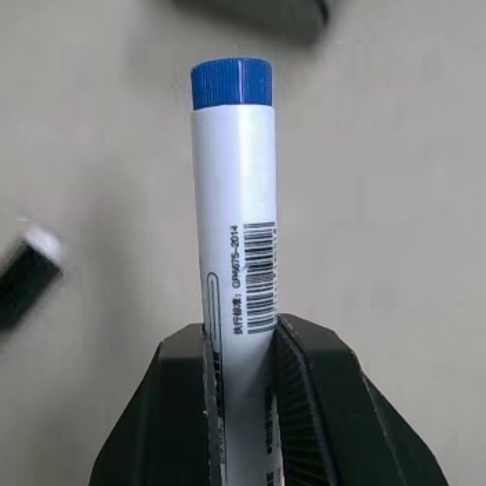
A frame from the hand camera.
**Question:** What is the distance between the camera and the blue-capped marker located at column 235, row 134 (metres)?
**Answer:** 0.086 m.

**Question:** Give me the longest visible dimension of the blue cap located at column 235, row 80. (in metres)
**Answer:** 0.013 m.

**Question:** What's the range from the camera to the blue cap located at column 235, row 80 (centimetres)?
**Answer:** 8.5 cm.

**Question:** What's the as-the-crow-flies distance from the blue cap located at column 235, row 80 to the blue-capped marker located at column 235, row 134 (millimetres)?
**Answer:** 8 mm.

